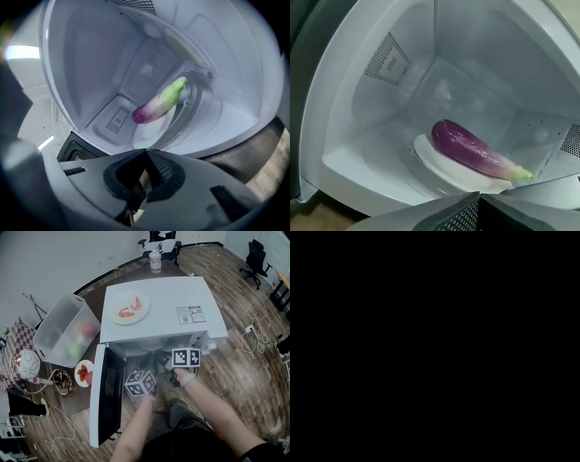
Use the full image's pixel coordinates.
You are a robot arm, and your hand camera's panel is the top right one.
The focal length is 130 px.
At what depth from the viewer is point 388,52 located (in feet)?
0.546

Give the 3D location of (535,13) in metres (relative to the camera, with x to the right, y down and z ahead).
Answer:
(0.071, -0.087, 0.067)

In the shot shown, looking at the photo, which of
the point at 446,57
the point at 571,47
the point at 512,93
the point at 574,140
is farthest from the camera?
the point at 446,57

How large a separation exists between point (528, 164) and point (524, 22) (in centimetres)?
24.2

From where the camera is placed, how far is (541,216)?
41 mm

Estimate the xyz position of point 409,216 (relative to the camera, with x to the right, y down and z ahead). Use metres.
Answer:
(-0.019, 0.058, 0.067)

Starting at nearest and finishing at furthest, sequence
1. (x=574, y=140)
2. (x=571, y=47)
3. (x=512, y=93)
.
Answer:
(x=571, y=47), (x=574, y=140), (x=512, y=93)

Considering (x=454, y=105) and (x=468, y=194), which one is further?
(x=454, y=105)

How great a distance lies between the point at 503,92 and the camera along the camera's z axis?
0.288m

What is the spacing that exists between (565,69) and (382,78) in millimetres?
233

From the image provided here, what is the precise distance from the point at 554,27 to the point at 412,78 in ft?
0.896

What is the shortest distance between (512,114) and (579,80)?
25.5 cm

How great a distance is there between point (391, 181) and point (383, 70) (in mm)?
146

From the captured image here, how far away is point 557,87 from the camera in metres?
0.118

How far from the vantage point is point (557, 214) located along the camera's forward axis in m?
0.036

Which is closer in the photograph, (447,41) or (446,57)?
(447,41)

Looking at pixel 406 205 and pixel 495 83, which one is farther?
pixel 495 83

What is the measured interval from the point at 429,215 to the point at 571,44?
0.180 m

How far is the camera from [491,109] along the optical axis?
0.333 meters

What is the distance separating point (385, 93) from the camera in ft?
0.748

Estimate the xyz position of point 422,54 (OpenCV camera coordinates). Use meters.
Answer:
(-0.029, -0.122, 0.258)

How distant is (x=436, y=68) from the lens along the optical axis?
32.1cm

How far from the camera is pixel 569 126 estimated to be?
0.141 m
